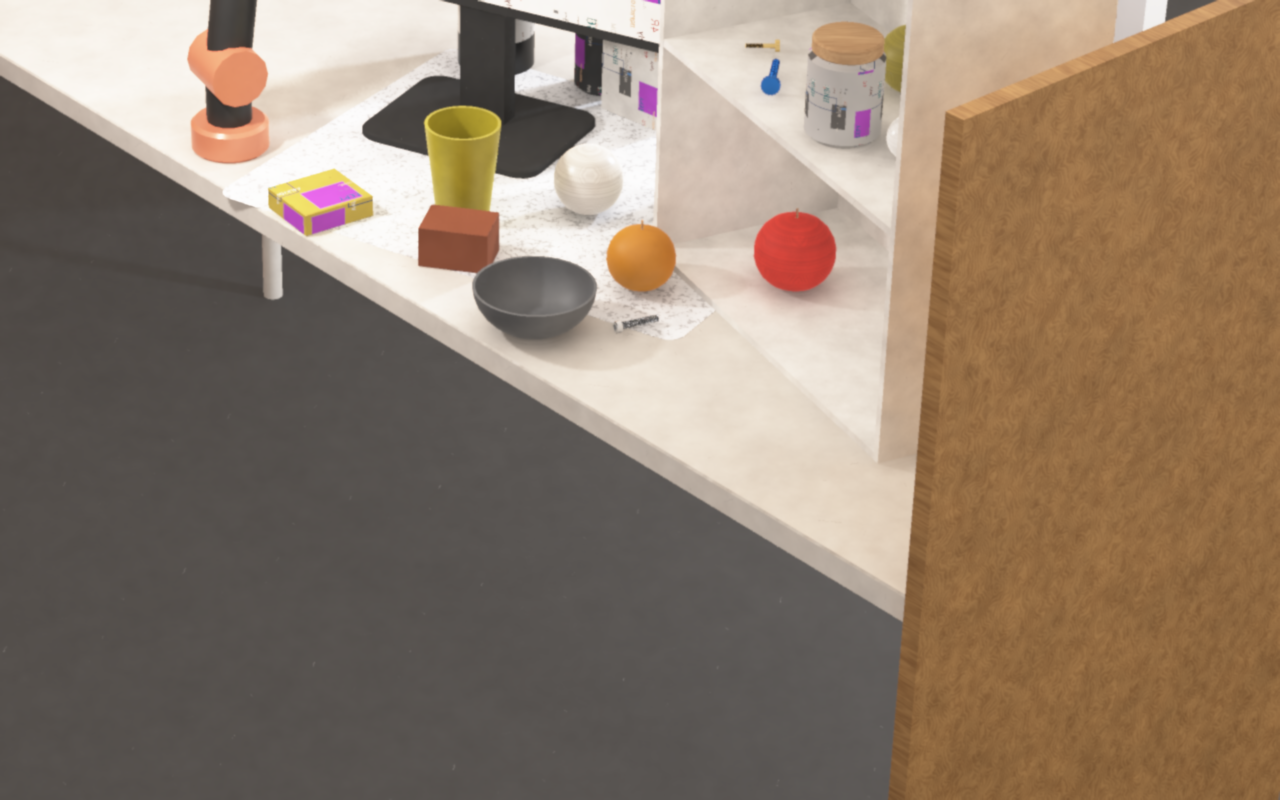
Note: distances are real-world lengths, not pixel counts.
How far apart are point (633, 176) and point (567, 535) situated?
102.5 cm

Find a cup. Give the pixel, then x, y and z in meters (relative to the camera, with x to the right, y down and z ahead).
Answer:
(463, 155), at (-0.181, -0.250, 3.445)

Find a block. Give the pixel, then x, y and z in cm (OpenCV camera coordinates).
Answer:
(458, 238), at (-18.3, -16.3, 340.3)

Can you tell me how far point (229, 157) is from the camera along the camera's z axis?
141.98 inches

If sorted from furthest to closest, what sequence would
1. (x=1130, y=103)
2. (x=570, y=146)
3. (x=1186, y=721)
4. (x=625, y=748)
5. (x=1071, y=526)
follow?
1. (x=625, y=748)
2. (x=570, y=146)
3. (x=1186, y=721)
4. (x=1071, y=526)
5. (x=1130, y=103)

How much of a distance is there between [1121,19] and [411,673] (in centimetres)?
154.8

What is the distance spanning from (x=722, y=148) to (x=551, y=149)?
0.889 ft

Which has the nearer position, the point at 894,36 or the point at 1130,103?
the point at 1130,103

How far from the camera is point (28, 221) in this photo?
5.266 metres

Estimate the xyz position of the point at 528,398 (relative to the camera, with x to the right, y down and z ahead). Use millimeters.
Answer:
(-161, -2, 4849)

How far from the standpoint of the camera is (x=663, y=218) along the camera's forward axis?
344.7 cm

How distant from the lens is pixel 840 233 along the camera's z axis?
350.0 centimetres

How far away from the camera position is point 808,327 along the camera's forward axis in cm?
332.9

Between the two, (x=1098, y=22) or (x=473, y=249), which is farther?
(x=473, y=249)

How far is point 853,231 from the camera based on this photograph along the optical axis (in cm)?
350.4

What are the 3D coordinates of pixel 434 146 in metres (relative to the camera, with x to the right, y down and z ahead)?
(-0.211, -0.260, 3.453)

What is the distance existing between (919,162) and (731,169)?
0.504 m

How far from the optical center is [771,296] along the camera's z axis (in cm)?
338.0

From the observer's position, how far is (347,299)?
5082 millimetres
